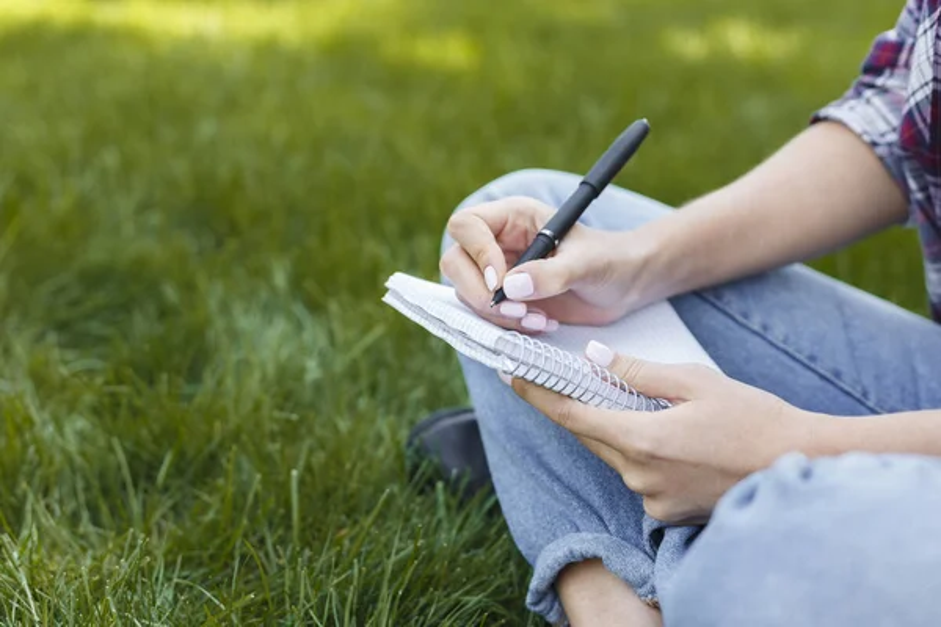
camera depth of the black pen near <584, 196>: 120cm
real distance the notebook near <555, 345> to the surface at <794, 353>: 18cm
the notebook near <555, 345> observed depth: 117cm
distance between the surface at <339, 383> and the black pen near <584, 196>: 39cm
